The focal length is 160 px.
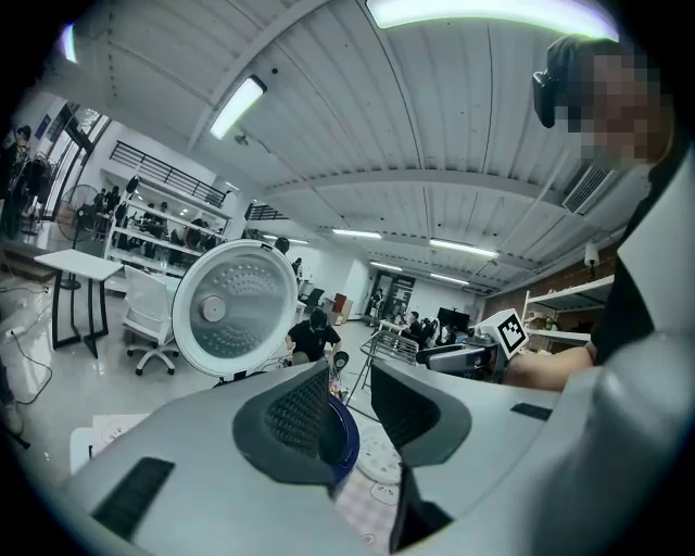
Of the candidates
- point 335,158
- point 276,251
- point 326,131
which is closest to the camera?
point 276,251

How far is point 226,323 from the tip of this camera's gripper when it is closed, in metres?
0.27

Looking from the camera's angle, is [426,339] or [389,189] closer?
[389,189]

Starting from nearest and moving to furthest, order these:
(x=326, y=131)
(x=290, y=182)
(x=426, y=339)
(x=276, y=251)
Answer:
(x=276, y=251), (x=326, y=131), (x=290, y=182), (x=426, y=339)

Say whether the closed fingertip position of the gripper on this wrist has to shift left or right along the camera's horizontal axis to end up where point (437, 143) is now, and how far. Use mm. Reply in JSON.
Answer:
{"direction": "right", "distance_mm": 945}

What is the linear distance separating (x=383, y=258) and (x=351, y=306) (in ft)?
5.97

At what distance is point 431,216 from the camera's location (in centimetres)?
268.2

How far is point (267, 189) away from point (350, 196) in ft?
6.67

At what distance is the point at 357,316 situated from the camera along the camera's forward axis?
5111 mm

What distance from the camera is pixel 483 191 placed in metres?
1.42

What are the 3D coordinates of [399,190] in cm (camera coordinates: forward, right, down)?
(231.1, 82.7, -143.2)

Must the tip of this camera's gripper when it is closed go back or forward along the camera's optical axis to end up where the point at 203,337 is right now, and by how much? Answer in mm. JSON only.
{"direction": "forward", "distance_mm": 109}

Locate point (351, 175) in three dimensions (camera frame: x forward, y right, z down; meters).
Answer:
(2.221, 0.080, -1.608)

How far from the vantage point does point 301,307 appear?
275.6cm

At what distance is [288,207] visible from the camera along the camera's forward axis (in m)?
3.97

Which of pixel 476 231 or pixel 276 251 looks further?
pixel 476 231

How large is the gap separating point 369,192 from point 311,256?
318.3 cm

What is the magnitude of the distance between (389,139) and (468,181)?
1.01 m

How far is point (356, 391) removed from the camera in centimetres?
192.0

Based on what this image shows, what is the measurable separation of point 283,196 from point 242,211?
1.01 m

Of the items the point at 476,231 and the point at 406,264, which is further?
the point at 406,264

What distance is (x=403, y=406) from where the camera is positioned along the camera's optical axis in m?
0.07

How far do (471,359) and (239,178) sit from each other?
4.26 meters

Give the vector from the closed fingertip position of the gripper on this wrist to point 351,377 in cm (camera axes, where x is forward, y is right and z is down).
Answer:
(219.9, 7.3, 139.8)

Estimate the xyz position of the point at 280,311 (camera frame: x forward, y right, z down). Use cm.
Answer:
(38.3, -15.9, 7.0)

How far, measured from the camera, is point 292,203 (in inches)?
149.70

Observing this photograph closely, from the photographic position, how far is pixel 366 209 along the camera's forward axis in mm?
3231
